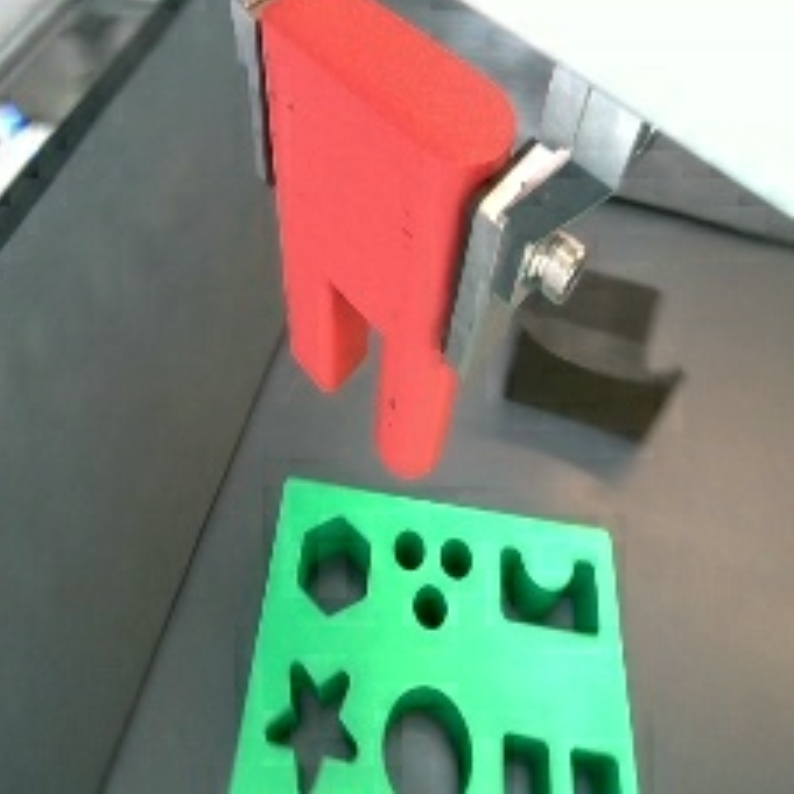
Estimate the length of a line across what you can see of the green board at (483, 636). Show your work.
Real span ≈ 22.9 cm
Edges: (260, 636), (620, 636)
Span in the image = 620 − 260 = 360 px
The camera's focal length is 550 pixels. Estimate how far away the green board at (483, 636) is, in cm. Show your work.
Distance from the camera = focal length × real span / span in the image = 550 × 22.9 / 360 = 35.0 cm
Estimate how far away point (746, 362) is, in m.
0.492
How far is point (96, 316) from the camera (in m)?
0.401
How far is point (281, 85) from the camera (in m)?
0.138
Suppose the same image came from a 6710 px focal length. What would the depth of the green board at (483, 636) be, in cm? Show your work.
Distance from the camera = focal length × real span / span in the image = 6710 × 22.9 / 360 = 426.8 cm
